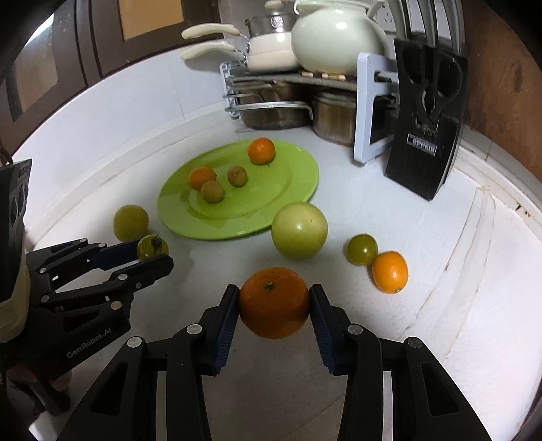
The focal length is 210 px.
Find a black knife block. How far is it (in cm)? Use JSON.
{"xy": [424, 147], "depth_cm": 19.1}
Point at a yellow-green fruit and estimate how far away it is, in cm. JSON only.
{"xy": [130, 221], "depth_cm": 20.5}
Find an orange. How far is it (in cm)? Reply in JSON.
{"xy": [273, 299], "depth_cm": 9.9}
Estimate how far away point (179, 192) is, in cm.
26.9
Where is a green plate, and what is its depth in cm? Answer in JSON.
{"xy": [247, 209], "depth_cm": 23.6}
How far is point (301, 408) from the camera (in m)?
0.104
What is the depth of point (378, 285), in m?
0.150
